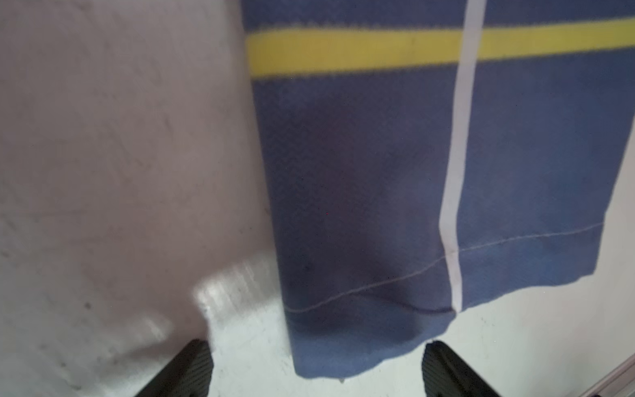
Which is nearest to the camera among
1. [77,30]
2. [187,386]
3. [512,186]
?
[77,30]

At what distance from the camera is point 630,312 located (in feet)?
0.721

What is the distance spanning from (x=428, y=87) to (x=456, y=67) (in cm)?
1.0

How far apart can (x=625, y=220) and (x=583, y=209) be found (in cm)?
8.4

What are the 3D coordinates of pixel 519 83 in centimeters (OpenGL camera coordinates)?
(6.4, 3.4, -8.8)

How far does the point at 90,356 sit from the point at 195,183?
6.2 cm

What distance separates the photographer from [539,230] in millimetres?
115

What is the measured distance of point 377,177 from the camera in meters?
0.084

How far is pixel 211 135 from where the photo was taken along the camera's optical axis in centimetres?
7.6

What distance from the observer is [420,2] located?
7.0cm

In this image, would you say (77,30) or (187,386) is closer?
(77,30)

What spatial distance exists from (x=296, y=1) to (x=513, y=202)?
3.95 inches

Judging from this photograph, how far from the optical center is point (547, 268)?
127mm

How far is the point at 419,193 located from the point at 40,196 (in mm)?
106

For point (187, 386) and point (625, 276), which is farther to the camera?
point (625, 276)

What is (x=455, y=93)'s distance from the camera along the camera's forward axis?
3.21 inches

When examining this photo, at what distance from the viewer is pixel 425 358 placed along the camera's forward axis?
94 mm

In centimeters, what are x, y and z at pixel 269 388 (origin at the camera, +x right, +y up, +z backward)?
(-2.0, -7.5, -11.3)

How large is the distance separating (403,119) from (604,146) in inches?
3.95

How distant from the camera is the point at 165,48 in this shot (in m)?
0.067

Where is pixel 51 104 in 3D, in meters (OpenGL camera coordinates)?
(-0.062, 0.020, -0.063)

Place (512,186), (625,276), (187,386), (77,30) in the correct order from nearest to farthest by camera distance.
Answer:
1. (77,30)
2. (187,386)
3. (512,186)
4. (625,276)

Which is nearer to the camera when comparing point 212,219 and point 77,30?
point 77,30
